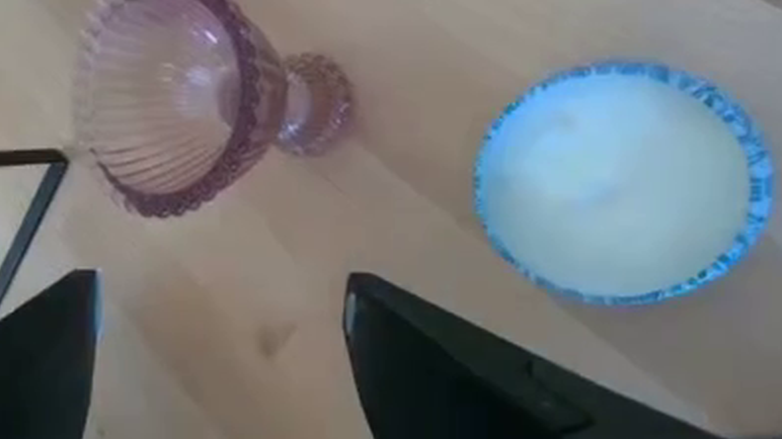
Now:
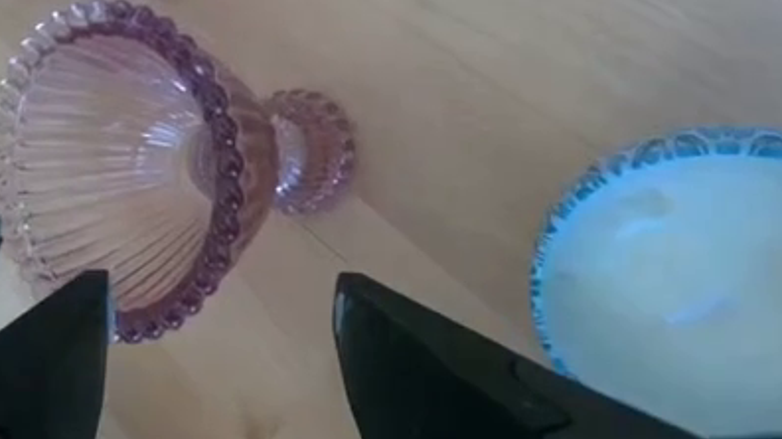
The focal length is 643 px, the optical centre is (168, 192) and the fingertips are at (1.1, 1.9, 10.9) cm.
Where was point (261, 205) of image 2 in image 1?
[270, 134]
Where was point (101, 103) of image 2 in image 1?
[156, 49]
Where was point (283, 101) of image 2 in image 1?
[295, 62]
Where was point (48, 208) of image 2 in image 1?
[110, 127]
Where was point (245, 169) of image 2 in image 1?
[261, 105]
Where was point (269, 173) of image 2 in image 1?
[279, 112]
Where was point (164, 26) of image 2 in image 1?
out of view
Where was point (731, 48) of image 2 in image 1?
[628, 8]
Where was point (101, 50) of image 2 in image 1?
[159, 6]
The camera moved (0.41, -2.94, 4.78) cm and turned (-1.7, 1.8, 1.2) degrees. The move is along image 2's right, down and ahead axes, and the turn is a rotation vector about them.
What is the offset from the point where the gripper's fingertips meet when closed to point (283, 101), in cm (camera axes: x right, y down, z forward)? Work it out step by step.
Match in image 1: (295, 62)
Lens distortion: small
Without the rotation = (295, 62) rotated by (1.7, -1.8, -1.2) degrees = (272, 40)
Disparity in y = 40 - 101 = -61 px
Pixels from centre = 40 - 192 = -152 px
Depth = (focal length × move down - pixels from centre × move ahead) / disparity = (643 × (-2.94) - (-152) × 4.78) / (-61) = (-1890.42 - (-726.56)) / (-61) = -1163.86 / (-61) = 19.1 cm
Right of the camera = (x - centre x) × depth / focal length = (283 - 168) × 19.1 / 643 = 3.4 cm
Down from the camera = (y - centre y) × depth / focal length = (101 - 192) × 19.1 / 643 = -2.7 cm
Offset = (right, down, depth) - fingertips = (3.4, -2.7, 19.1) - (1.1, 1.9, 10.9) = (2.3, -4.6, 8.2) cm
If I closed now, would that point be between the fingertips? no
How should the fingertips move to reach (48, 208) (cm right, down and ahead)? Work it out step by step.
Match in image 1: (110, 127)
Lens distortion: small
Without the rotation = (110, 127) rotated by (1.7, -1.8, -1.2) degrees = (88, 109)
Disparity in y = 109 - 208 = -99 px
Pixels from centre = 109 - 192 = -83 px
Depth = (focal length × move down - pixels from centre × move ahead) / disparity = (643 × (-2.94) - (-83) × 4.78) / (-99) = (-1890.42 - (-396.74)) / (-99) = -1493.68 / (-99) = 15.1 cm
Right of the camera = (x - centre x) × depth / focal length = (48 - 168) × 15.1 / 643 = -2.8 cm
Down from the camera = (y - centre y) × depth / focal length = (208 - 192) × 15.1 / 643 = 0.4 cm
Offset = (right, down, depth) - fingertips = (-2.8, 0.4, 15.1) - (1.1, 1.9, 10.9) = (-3.9, -1.5, 4.2) cm
If I closed now, would that point be between the fingertips? no
